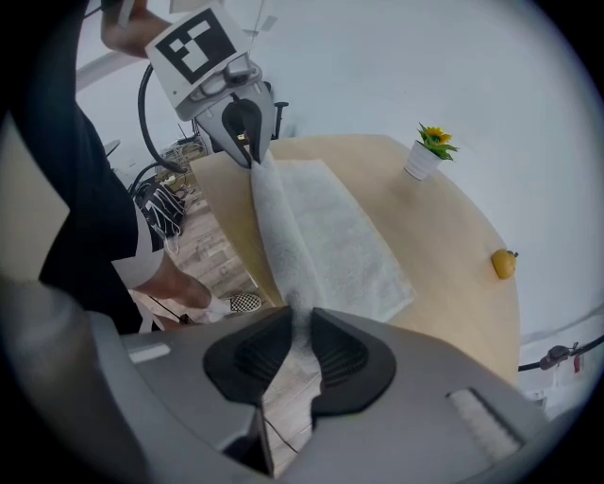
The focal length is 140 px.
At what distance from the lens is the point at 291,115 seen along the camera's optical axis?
121.6 cm

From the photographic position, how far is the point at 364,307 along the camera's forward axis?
0.134 meters

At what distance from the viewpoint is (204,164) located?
0.742ft

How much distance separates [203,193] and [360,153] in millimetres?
421

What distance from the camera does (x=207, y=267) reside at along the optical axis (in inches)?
33.76

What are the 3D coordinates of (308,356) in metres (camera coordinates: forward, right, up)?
(0.099, 0.004, -0.099)

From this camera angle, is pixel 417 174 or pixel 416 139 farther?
pixel 416 139

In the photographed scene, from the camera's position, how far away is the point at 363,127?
2.606 ft

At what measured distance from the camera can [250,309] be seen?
2.412 ft

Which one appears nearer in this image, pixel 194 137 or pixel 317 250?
pixel 317 250

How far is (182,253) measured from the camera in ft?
2.829

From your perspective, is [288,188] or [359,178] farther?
[359,178]

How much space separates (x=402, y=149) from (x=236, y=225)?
2.749ft

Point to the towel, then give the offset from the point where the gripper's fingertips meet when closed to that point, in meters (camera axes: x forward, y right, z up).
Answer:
(326,227), offset (0.075, 0.036, 0.067)

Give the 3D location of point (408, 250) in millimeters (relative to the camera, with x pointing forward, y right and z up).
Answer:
(191, 161, -18)

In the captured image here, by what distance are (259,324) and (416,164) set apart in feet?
1.797

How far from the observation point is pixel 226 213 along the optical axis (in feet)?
0.568

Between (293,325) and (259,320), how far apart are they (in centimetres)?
4.0
